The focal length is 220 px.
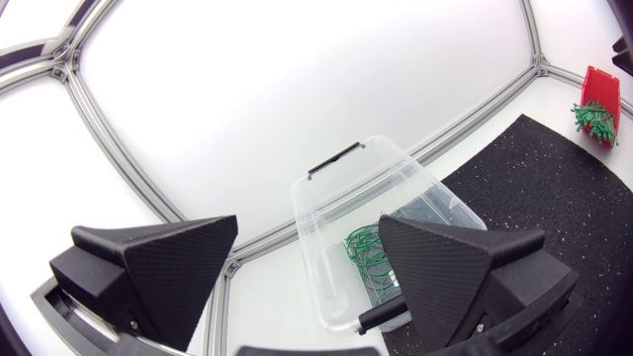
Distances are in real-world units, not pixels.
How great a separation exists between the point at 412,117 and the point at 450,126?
5.15 inches

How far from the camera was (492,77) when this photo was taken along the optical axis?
1.566 ft

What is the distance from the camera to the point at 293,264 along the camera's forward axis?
49.7 cm

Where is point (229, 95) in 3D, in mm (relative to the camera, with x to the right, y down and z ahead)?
(-157, -134, 423)

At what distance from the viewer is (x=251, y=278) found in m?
0.521

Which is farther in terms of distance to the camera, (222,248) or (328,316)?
(328,316)

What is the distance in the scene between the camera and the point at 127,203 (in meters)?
0.396

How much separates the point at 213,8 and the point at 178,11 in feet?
0.254

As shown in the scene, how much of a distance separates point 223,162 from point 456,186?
20.48 inches

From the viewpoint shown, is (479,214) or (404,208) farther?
(404,208)

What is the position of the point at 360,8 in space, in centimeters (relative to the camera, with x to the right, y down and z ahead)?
(10.9, -31.5, 37.4)

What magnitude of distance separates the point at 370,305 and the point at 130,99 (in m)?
0.643

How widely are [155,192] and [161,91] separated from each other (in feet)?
0.818

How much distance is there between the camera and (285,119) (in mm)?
464

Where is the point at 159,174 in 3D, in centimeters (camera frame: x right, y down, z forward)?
(-37.0, 3.3, 47.4)

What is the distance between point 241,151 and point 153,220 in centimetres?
29.5

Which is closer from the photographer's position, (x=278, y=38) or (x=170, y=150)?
(x=278, y=38)

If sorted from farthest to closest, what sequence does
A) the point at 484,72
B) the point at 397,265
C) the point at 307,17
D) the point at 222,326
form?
1. the point at 484,72
2. the point at 222,326
3. the point at 307,17
4. the point at 397,265

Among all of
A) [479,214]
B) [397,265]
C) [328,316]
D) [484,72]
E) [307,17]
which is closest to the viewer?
[397,265]

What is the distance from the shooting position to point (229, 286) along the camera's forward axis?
527mm

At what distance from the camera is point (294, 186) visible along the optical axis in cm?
39.2

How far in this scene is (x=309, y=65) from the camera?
0.420 meters

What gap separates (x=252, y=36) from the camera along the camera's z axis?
0.377m
